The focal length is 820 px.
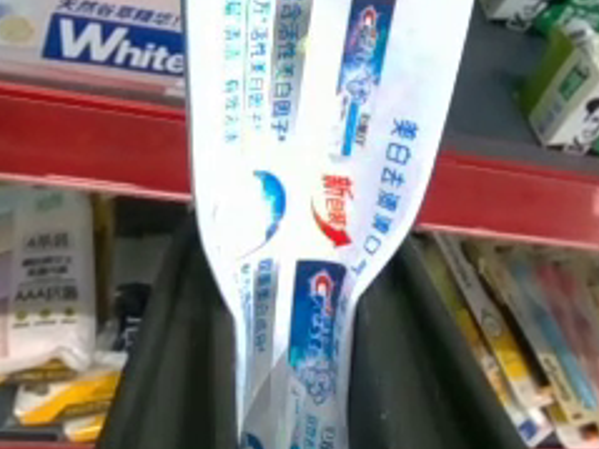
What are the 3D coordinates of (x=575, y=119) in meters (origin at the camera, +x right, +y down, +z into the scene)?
(0.133, -0.051, 0.424)

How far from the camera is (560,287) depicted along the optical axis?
982 mm

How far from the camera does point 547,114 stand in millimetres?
434

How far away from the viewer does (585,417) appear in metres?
0.896

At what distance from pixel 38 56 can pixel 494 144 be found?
224 millimetres

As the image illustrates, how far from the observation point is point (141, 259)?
2.244 feet

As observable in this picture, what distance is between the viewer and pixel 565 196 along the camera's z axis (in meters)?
0.441

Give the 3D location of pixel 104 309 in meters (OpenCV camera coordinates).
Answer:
(-0.161, 0.070, 0.657)

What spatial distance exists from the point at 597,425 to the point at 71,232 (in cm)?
59.0

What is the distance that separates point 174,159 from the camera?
0.346m

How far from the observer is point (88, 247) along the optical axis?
68.6 cm

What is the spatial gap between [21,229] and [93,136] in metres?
0.389

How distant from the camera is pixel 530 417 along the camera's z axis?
87.0 centimetres

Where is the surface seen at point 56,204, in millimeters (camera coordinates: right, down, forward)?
(-213, -17, 701)

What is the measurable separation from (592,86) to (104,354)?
40.9 cm

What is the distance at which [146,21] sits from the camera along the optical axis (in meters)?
0.306
